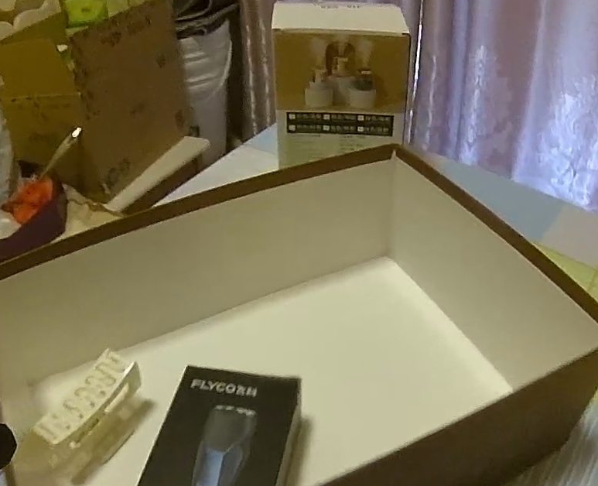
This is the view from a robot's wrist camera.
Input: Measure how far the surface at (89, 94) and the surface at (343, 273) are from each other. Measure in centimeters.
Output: 83.5cm.
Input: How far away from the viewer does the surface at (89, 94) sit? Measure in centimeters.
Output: 111.3cm.
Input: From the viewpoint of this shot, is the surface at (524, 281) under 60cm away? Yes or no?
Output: Yes.
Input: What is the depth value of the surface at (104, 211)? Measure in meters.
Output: 1.044m.
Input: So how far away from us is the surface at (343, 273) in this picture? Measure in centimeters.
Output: 50.1cm.
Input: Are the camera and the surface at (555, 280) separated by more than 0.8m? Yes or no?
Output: No.
